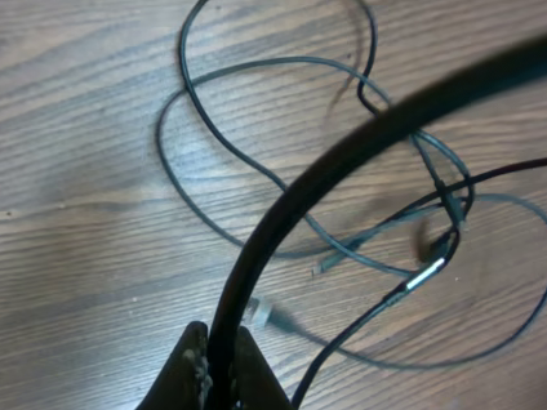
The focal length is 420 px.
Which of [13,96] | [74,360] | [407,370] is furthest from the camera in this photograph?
[407,370]

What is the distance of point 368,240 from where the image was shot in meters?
0.371

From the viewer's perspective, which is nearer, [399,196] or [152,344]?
[152,344]

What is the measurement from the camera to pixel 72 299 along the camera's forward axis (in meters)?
0.293

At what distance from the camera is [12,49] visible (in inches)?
10.50

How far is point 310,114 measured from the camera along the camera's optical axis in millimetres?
344

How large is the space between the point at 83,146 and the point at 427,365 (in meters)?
0.353

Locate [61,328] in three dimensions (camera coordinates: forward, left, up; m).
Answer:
(0.292, 0.156, -0.091)

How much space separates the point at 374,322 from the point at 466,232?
0.119 meters

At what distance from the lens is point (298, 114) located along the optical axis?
341 millimetres

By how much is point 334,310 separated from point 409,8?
26.4cm

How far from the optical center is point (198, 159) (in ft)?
1.038

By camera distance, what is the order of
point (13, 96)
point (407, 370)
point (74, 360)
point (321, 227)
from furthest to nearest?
point (407, 370), point (321, 227), point (74, 360), point (13, 96)

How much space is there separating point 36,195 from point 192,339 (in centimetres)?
25.2

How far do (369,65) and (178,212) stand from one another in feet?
0.655

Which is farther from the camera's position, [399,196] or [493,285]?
[493,285]

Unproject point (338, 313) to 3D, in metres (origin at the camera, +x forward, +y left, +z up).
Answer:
(0.368, -0.054, -0.093)

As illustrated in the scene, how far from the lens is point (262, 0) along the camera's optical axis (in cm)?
32.3

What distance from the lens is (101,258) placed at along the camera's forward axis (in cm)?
29.8

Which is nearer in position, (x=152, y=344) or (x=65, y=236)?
(x=65, y=236)

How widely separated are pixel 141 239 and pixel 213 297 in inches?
2.89

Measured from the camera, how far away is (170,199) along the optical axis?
31.2cm

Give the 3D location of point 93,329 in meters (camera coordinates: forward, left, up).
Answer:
(0.300, 0.134, -0.093)
